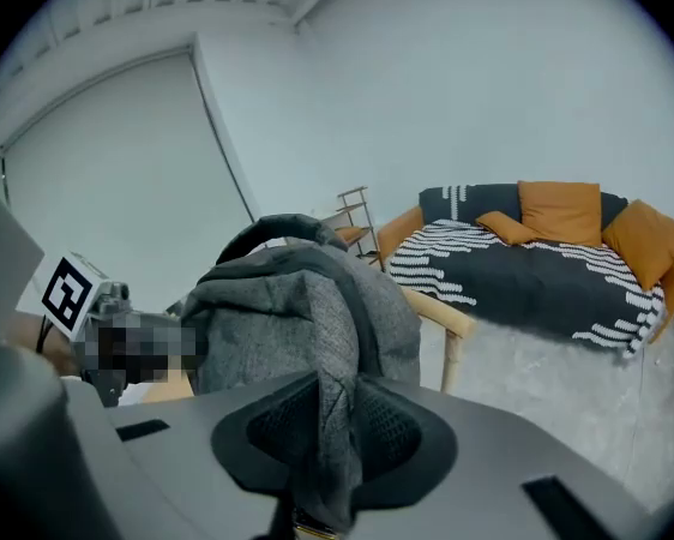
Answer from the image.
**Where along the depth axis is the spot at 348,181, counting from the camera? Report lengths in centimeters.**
196.2

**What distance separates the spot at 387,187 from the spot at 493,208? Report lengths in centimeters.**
104.3

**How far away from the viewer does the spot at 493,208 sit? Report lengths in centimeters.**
113.4

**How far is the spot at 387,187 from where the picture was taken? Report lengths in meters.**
1.846

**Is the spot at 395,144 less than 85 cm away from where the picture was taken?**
no

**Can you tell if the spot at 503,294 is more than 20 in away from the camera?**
yes

